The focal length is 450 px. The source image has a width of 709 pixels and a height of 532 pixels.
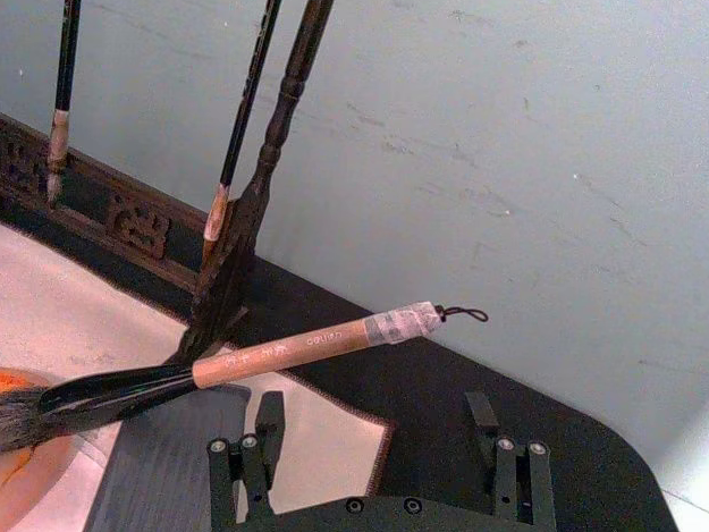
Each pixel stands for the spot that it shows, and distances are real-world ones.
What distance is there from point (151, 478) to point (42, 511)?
0.211 feet

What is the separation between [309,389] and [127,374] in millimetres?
155

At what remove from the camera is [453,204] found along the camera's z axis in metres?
0.426

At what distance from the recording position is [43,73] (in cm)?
49.5

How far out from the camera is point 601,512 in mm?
348

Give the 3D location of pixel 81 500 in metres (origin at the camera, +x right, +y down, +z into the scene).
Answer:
(-0.137, 0.118, 0.222)

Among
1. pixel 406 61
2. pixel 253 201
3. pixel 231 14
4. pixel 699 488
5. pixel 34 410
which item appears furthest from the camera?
pixel 699 488

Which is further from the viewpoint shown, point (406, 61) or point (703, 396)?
point (703, 396)

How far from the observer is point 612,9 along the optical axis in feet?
1.111

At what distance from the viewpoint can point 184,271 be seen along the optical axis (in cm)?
31.4

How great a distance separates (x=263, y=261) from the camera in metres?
0.495

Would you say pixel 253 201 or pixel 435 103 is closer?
pixel 253 201

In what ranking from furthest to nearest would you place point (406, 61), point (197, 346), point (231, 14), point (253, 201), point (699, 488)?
point (699, 488), point (231, 14), point (406, 61), point (197, 346), point (253, 201)

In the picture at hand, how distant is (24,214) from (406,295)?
0.365m

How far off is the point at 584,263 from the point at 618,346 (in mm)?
93

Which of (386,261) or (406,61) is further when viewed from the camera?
(386,261)

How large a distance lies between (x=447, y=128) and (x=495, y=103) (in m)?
0.045

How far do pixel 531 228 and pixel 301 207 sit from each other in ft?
0.749

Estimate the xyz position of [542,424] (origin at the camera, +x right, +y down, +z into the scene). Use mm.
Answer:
(176, 149, 416)

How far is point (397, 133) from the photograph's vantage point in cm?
41.6

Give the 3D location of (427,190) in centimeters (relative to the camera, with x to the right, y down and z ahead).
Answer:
(6.9, -7.3, 42.8)

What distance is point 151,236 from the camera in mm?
311

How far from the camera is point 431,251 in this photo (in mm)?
448
